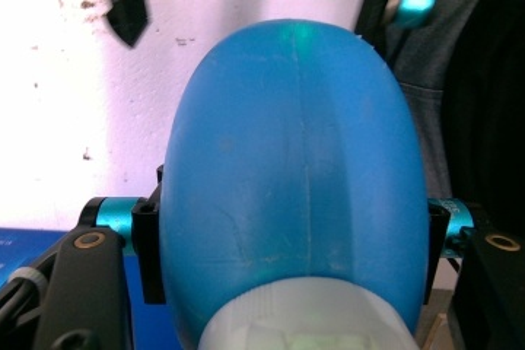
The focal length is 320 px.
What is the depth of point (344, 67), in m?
0.072
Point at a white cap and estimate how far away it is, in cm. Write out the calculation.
Location: (305, 312)
Edges: (216, 313), (395, 313)
Apparent size = 395 - 216 = 179 px
Real size ~ 3.2 cm
Distance = focal length * real size / apparent size = 320 * 3.2 / 179 = 5.7 cm
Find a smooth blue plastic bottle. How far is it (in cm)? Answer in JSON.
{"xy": [293, 193], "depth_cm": 6.5}
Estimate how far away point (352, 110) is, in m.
0.069
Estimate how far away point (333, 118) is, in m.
0.068
